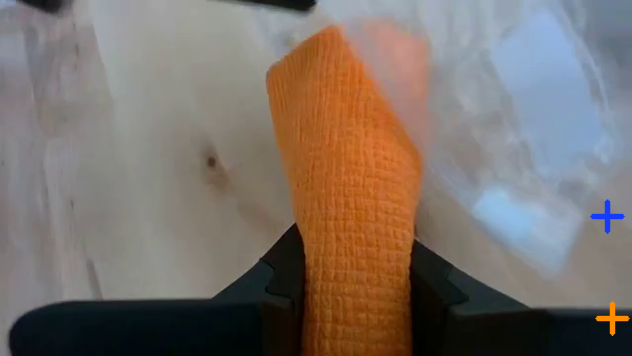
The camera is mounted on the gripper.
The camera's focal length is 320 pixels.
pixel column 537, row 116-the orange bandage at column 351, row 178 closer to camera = the orange bandage at column 351, row 178
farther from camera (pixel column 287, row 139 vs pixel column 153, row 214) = pixel column 153, row 214
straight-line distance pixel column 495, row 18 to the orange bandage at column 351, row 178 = 137 millimetres
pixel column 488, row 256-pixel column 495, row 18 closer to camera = pixel column 488, row 256
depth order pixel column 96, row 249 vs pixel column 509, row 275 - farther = pixel column 96, row 249
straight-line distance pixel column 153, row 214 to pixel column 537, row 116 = 179 millimetres
